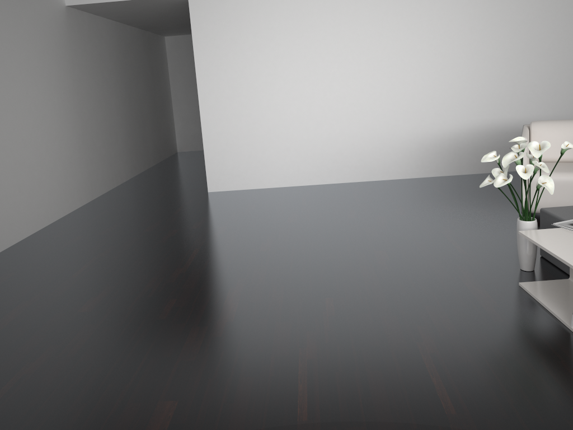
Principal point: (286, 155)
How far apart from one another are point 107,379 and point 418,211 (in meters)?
2.99

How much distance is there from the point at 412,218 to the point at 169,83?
6725 mm

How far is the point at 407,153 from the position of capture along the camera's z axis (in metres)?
5.69

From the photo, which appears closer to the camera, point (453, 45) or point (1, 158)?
point (1, 158)

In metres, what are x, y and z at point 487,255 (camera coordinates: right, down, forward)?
(1.31, 0.65, 3.22)

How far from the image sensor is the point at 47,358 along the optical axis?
2370mm

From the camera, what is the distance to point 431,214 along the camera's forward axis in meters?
4.25

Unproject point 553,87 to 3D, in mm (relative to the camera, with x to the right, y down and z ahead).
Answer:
(2988, -764, 5521)

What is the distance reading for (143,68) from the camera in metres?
8.14

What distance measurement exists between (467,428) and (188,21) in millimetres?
7033

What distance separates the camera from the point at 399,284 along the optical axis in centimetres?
289

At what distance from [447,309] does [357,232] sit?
1415 mm

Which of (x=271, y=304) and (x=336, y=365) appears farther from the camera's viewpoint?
(x=271, y=304)

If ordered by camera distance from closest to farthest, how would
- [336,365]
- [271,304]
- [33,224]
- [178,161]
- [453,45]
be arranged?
1. [336,365]
2. [271,304]
3. [33,224]
4. [453,45]
5. [178,161]

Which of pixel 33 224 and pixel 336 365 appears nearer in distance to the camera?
pixel 336 365

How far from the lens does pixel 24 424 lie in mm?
1897

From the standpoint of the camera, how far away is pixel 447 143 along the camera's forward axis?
566 cm

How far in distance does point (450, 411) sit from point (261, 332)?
0.99 m

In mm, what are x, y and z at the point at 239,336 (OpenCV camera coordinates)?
(-233, 892, 2429)

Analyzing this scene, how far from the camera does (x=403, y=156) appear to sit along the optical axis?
18.7ft

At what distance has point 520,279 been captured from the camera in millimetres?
2830

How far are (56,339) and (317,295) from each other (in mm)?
1404

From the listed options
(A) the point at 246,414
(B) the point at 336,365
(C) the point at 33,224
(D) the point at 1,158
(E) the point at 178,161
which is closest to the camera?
(A) the point at 246,414
